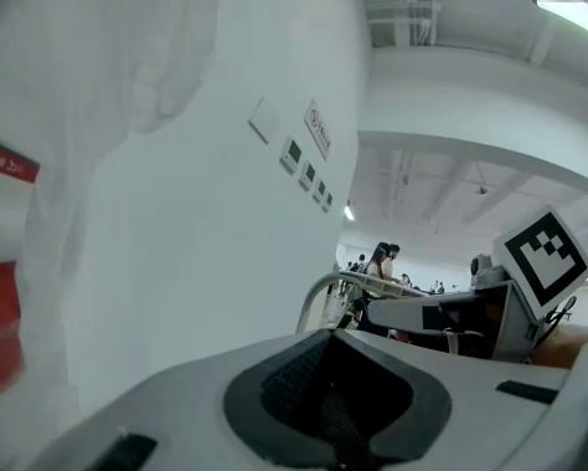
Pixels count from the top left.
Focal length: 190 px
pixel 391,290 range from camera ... 163 millimetres.
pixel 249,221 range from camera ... 478 millimetres.
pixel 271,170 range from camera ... 510 millimetres.
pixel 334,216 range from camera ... 1076 millimetres.
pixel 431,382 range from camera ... 45 millimetres.
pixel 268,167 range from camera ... 499 millimetres.
